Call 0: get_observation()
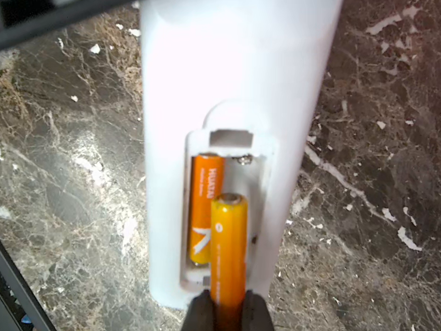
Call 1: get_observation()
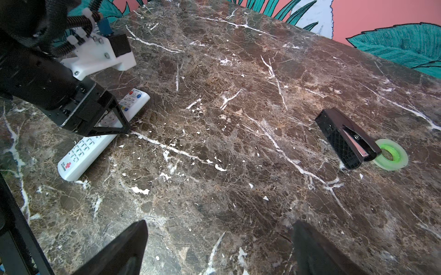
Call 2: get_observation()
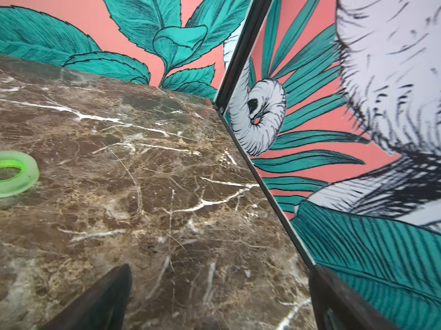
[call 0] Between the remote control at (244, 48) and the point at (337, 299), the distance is 21.6 centimetres.
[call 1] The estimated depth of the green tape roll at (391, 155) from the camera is 26.2 centimetres.
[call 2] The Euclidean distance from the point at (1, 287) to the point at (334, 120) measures 43.1 centimetres.
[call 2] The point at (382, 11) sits 26.3 centimetres from the camera.
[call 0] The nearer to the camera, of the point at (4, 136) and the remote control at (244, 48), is the remote control at (244, 48).
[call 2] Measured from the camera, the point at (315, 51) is 34.5 centimetres away.
